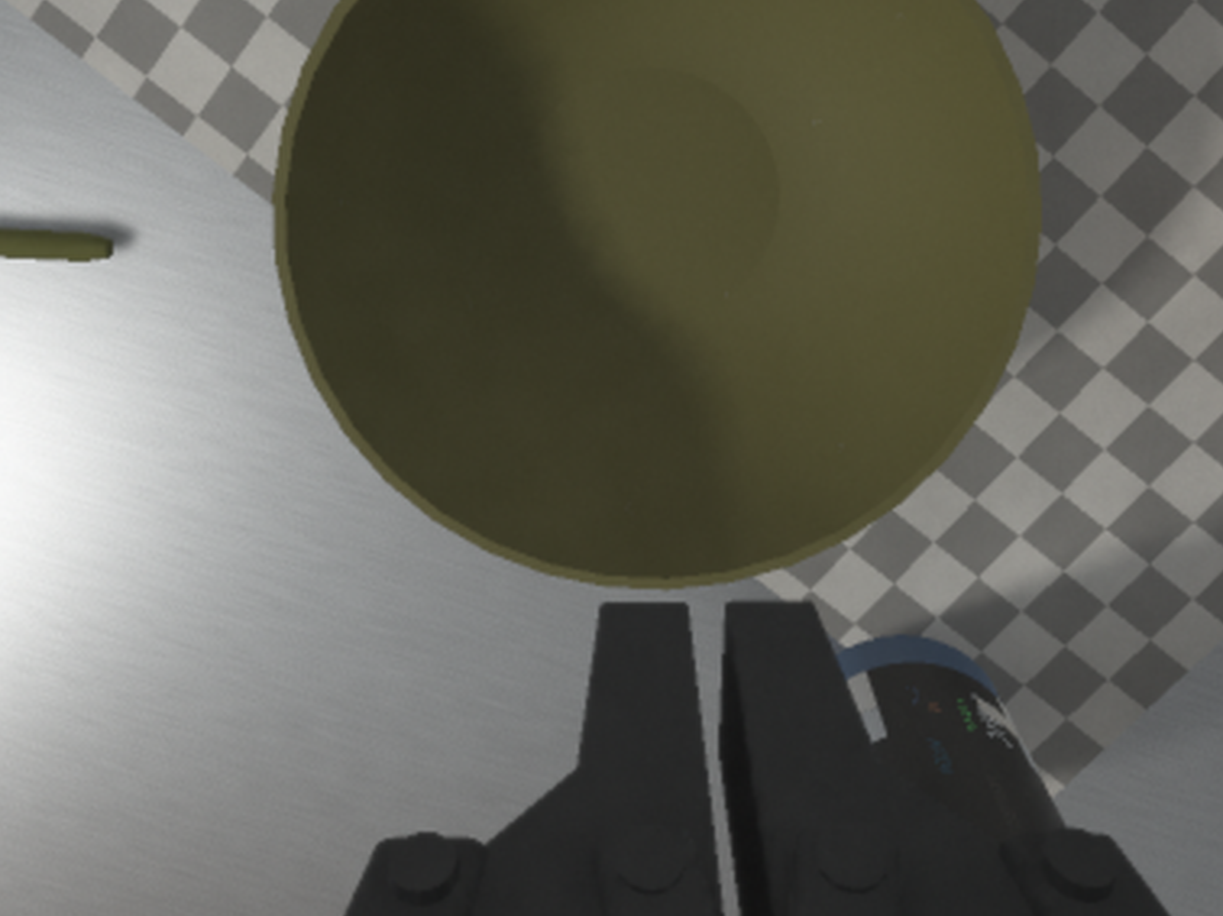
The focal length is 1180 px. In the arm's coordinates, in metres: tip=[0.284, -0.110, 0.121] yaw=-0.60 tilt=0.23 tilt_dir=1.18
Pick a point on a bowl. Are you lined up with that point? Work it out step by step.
Bowl: at (658, 212)
Where the gripper would land: (663, 231)
Error right in the image ≈ -0.001 m
Error up in the image ≈ 0.005 m
Image right, in the arm's axes = (cos(yaw), sin(yaw)) = (cos(-0.60), sin(-0.60)) = (0.825, -0.565)
Image up, in the arm's axes = (-sin(yaw), cos(yaw)) = (0.565, 0.825)
Move = error right * image right + error up * image up = -0.001 * (0.825, -0.565) + 0.005 * (0.565, 0.825) = (0.002, 0.005) m
Target = tip + move = (0.284, -0.110) + (0.002, 0.005) = (0.286, -0.105) m
Length of the move = sqrt(0.002^2 + 0.005^2) = 0.005 m
Lined up (within 0.02 m)? 0.005 < 0.02, so yes
